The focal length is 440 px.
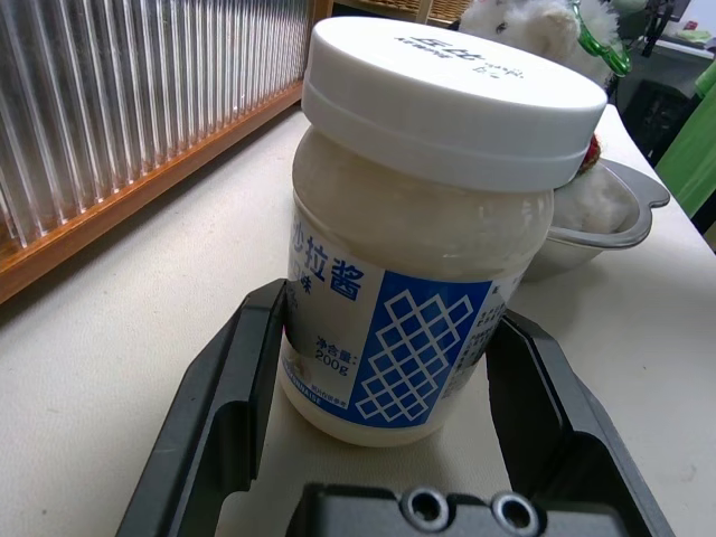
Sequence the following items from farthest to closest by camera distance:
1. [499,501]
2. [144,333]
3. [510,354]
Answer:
[144,333] > [510,354] > [499,501]

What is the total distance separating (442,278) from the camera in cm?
7.9

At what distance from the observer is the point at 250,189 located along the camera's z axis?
0.809 ft

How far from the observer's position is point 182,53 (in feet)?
0.68

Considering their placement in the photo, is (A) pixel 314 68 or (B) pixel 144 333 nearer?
(A) pixel 314 68

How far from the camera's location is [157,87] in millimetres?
196

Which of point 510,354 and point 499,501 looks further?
point 510,354

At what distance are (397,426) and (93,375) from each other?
94mm

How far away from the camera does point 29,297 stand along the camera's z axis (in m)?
0.15

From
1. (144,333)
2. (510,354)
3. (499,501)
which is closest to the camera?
(499,501)

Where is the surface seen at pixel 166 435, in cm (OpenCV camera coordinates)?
(-2.8, 2.4, 6.4)

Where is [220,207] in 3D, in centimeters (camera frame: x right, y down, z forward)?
(-7.0, -3.2, 22.6)

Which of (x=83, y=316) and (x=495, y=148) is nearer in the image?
(x=495, y=148)

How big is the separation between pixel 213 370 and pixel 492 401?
0.06 meters

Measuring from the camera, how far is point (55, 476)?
10.8 cm

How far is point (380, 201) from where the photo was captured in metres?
0.07

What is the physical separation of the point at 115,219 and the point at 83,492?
0.375 ft

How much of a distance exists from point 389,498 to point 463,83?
0.06 meters

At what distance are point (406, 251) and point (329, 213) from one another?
15 millimetres

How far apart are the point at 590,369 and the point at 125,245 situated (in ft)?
0.66

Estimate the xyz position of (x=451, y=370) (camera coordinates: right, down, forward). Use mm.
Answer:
(21, 23, 99)

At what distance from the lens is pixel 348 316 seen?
0.09 meters

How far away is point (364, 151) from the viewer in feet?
0.23
